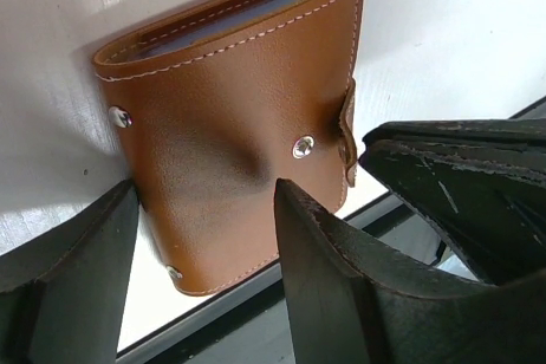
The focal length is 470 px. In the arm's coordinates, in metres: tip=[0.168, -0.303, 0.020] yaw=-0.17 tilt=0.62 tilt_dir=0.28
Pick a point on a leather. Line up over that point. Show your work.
Leather: pixel (220, 106)
Going straight down, the gripper lands at: (203, 188)
Gap right in the picture ≈ 0.002 m
Gap up in the picture ≈ 0.034 m
Picture right, in the arm's axes = (cos(yaw), sin(yaw)) = (cos(-0.17), sin(-0.17)) = (0.986, -0.169)
Picture up, in the arm's axes = (-sin(yaw), cos(yaw)) = (0.169, 0.986)
Move = gap right × picture right + gap up × picture up = 0.002 × (0.986, -0.169) + 0.034 × (0.169, 0.986) = (0.008, 0.033) m
Target = tip + move = (0.168, -0.303) + (0.008, 0.033) = (0.176, -0.270) m
Length of the move = √(0.008² + 0.033²) = 0.034 m
Lined up to begin with (within 0.02 m)? 0.034 ≥ 0.02, so no
